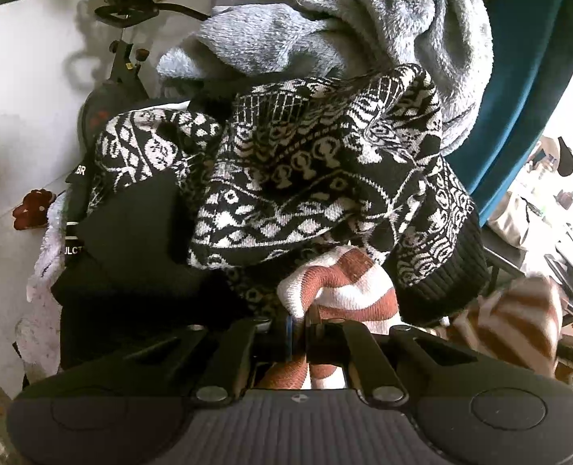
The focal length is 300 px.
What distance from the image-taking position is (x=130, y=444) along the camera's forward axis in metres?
0.040

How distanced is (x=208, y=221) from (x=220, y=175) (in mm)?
33

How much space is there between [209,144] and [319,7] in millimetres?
162

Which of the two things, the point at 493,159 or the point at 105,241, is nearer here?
the point at 105,241

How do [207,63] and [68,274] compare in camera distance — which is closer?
[68,274]

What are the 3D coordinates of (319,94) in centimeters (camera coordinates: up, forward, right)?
(9.5, 19.3, 2.2)

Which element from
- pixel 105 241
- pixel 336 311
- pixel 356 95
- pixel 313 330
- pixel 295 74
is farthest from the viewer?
pixel 295 74

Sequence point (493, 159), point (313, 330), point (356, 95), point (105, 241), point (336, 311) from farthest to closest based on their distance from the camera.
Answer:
1. point (493, 159)
2. point (105, 241)
3. point (356, 95)
4. point (336, 311)
5. point (313, 330)

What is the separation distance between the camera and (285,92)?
198 mm

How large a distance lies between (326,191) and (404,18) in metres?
0.161

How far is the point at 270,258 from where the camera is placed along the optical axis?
0.164 metres

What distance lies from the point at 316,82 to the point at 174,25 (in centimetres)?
123.3

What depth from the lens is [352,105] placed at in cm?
15.2

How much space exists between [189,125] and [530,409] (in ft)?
0.751

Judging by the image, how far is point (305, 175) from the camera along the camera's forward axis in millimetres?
168

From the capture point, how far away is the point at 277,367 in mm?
104

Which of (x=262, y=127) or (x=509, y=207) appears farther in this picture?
(x=509, y=207)

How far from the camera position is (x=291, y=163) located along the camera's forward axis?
17.4cm

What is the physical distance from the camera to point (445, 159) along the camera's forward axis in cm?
39.2

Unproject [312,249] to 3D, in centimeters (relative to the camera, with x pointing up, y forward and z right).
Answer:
(-0.9, 16.4, 1.4)

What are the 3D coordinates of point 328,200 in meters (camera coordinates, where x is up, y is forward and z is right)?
(0.017, 0.160, 0.022)

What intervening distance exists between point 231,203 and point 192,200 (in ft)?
0.134

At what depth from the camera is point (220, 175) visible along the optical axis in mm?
182
